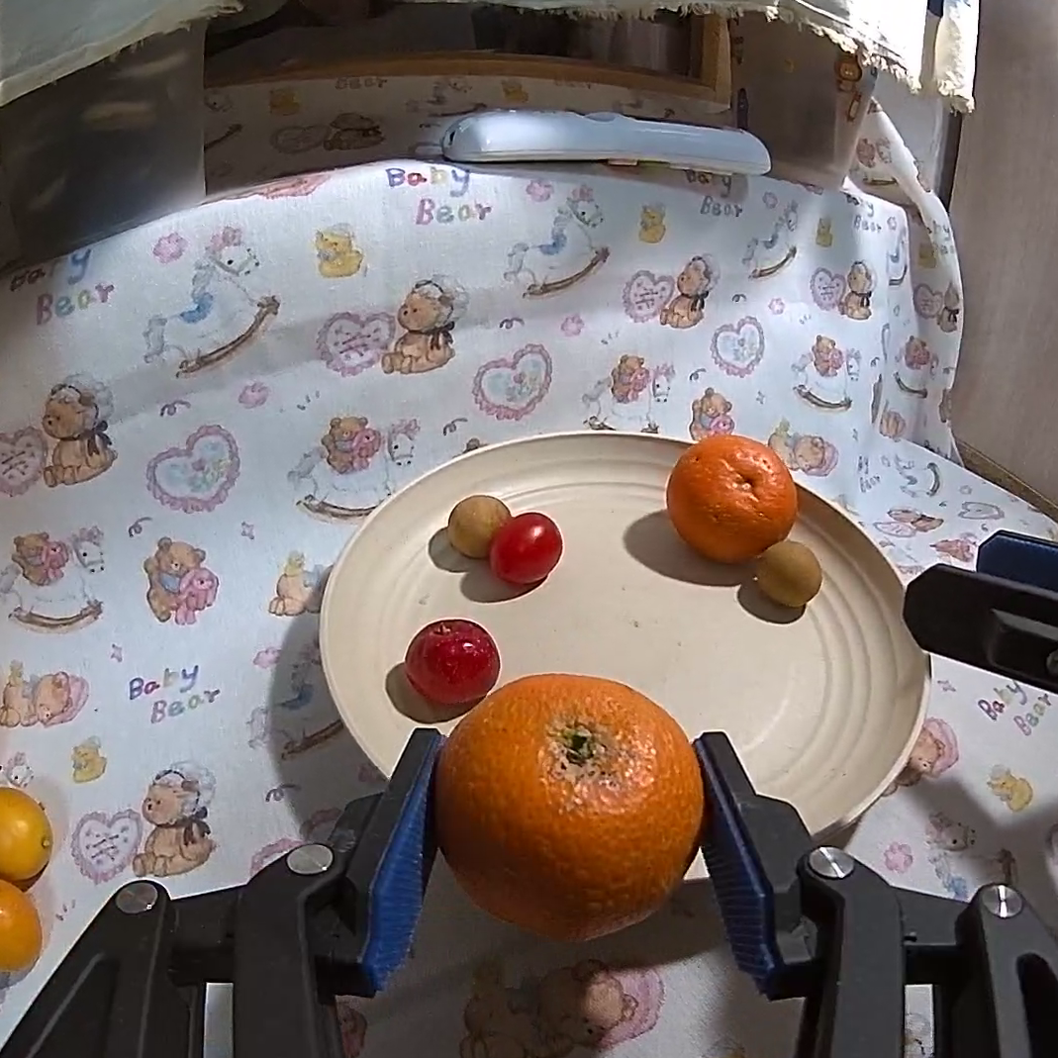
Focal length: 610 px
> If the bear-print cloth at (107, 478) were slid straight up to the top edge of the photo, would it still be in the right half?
no
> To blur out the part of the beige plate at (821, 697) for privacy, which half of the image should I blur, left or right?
right
